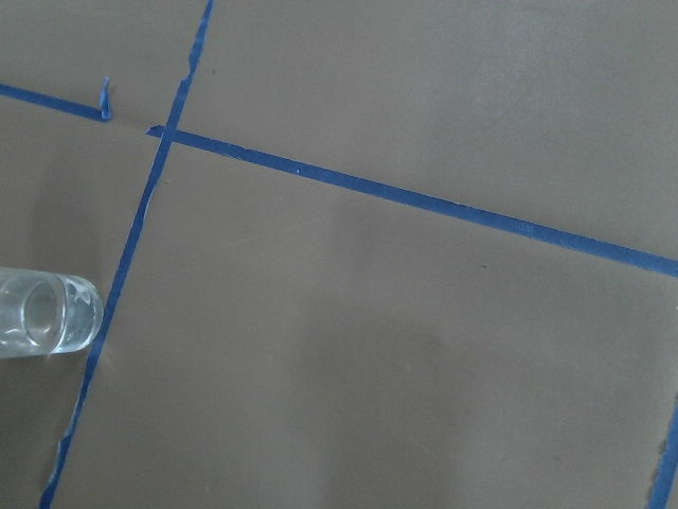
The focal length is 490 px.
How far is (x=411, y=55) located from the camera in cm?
36.1

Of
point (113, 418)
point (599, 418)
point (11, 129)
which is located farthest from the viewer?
point (11, 129)

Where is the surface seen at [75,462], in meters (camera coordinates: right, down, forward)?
(-0.207, 0.164, 0.381)

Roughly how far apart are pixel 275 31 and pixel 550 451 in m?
0.362

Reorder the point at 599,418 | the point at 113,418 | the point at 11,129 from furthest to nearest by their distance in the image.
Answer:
1. the point at 11,129
2. the point at 113,418
3. the point at 599,418

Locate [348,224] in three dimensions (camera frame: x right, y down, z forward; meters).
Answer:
(0.006, -0.021, 0.358)

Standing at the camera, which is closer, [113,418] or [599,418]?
[599,418]

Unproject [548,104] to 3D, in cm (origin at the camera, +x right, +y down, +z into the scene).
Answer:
(14.4, -10.3, 33.9)

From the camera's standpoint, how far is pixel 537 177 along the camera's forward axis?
0.336 meters

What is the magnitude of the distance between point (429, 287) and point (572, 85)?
17.1 cm

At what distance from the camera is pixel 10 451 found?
0.393 metres

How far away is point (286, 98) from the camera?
37.7 centimetres

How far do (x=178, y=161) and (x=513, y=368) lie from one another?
293 millimetres

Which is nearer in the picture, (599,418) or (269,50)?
(599,418)

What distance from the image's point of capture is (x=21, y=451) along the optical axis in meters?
0.391

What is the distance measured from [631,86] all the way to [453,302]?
18.9cm

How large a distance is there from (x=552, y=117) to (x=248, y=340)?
0.268 metres

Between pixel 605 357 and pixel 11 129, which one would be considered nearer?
pixel 605 357

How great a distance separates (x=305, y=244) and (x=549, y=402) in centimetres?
19.8

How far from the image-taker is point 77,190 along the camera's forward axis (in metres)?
0.405

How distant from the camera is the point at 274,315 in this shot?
0.362 meters

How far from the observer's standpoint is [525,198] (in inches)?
13.23

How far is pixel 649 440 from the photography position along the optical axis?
30.8cm
